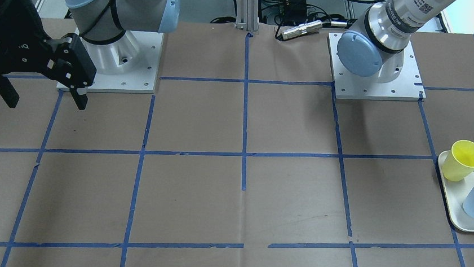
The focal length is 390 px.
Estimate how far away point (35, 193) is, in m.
0.896
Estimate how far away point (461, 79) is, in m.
1.135
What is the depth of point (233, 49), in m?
1.149
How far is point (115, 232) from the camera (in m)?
0.856
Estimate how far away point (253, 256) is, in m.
0.836
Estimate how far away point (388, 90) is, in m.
1.085
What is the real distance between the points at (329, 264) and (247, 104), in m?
0.476
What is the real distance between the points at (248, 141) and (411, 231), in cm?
44.2
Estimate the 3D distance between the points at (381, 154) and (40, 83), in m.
0.917
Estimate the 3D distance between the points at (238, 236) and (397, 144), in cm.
47.2
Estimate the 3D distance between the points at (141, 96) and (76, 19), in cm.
22.8
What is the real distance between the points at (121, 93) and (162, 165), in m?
0.261
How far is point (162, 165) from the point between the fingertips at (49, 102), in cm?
41.6
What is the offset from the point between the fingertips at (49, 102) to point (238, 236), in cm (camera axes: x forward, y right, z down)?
32.8, 22.6, 22.3
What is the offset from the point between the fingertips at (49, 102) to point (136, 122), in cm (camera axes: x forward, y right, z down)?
47.0, -4.8, -5.1
